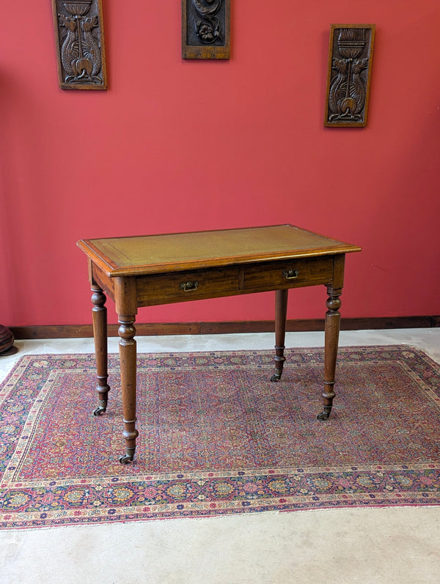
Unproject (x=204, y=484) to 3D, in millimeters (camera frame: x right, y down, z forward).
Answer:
(-64, 787, 2180)

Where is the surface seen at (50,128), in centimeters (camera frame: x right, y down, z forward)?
(-108, -104, 339)

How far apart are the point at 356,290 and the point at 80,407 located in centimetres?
213

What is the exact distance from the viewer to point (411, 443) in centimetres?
247

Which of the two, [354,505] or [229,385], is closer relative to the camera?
[354,505]

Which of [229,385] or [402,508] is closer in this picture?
[402,508]

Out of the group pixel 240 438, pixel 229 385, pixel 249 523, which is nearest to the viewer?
pixel 249 523

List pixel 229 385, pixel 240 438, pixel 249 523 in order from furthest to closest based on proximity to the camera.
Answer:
pixel 229 385
pixel 240 438
pixel 249 523

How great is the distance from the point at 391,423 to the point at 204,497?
42.1 inches

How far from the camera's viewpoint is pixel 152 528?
194 centimetres

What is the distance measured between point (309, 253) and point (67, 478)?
1404 mm

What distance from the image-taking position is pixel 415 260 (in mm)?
3885

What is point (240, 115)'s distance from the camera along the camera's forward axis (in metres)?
3.50

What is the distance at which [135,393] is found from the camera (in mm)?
2264

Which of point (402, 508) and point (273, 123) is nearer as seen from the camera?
point (402, 508)

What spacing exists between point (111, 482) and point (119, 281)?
83cm

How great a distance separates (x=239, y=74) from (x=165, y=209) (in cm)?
99

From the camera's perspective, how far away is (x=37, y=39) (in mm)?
3248

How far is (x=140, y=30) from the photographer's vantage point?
3291 mm

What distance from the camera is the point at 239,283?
2307mm

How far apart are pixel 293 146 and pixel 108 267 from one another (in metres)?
2.00

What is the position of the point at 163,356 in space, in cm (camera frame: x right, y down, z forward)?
(-36, 41, 343)

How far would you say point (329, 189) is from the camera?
3.69 meters
